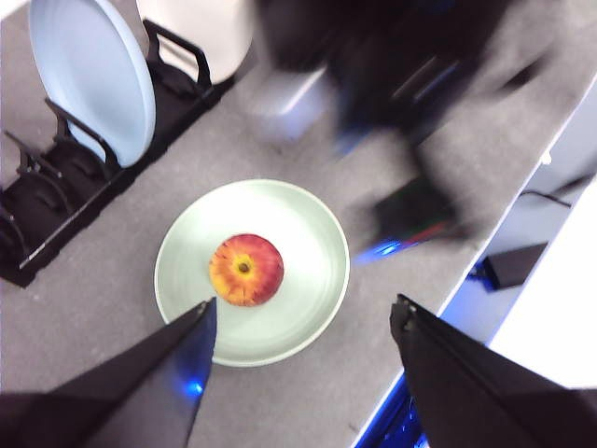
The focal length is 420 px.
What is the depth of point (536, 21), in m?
0.579
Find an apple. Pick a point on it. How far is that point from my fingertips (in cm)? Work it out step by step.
Where the fingertips would meet: pixel (305, 310), depth ≈ 13.3 cm
Apple: pixel (245, 265), depth ≈ 38.4 cm
Forward = object depth − fingertip depth = 38.4 − 13.3 = 25.1 cm
Right of the fingertips ≈ -5.4 cm
Down from the fingertips ≈ 1.0 cm
Distance = √(forward² + right² + down²) = √(25.1² + (-5.4)² + 1.0²) = 25.7 cm
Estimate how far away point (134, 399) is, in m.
0.080
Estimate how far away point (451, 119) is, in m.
0.520
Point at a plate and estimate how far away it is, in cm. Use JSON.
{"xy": [259, 335], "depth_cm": 42.0}
